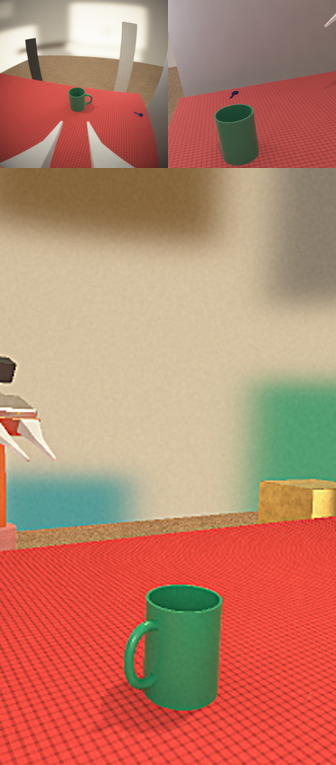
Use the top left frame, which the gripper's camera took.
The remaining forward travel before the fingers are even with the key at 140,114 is 230 mm.
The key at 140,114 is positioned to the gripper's right.
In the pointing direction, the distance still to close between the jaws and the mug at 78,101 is 258 mm.
